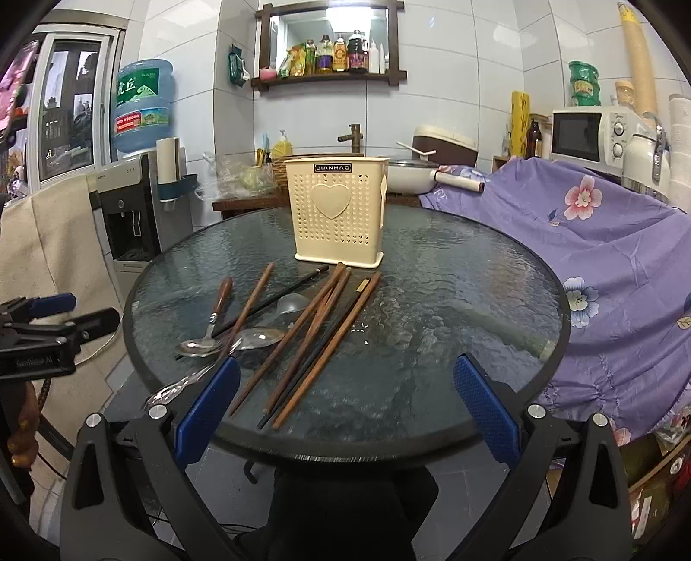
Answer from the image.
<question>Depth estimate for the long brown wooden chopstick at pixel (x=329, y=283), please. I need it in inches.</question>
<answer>13.0 inches from the camera.</answer>
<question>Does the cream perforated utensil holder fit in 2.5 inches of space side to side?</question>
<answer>no</answer>
